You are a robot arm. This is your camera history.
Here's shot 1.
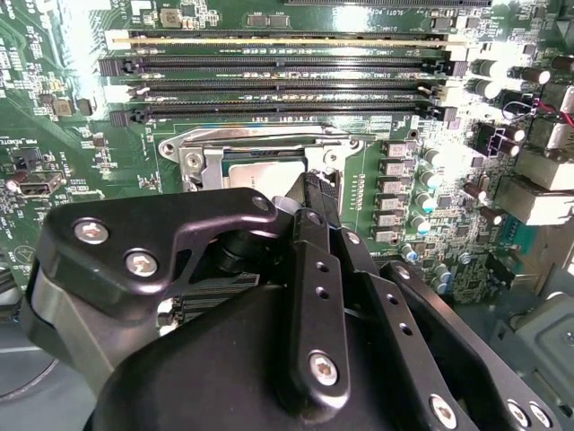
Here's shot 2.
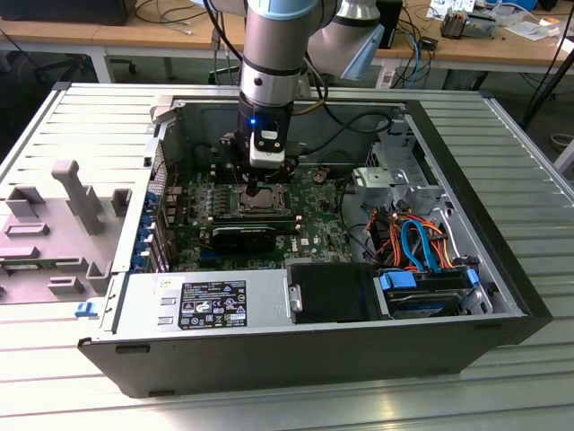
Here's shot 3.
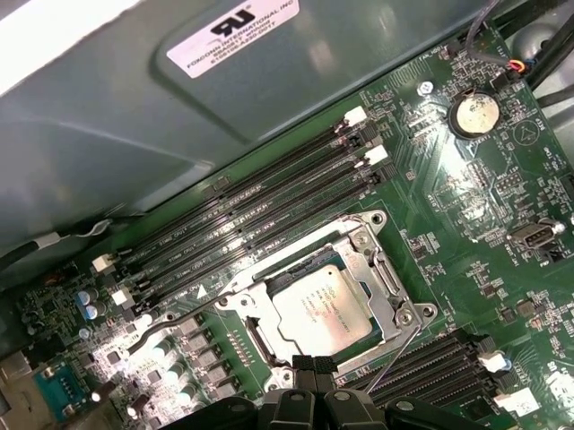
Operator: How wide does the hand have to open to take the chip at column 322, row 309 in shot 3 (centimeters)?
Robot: 4.2 centimetres
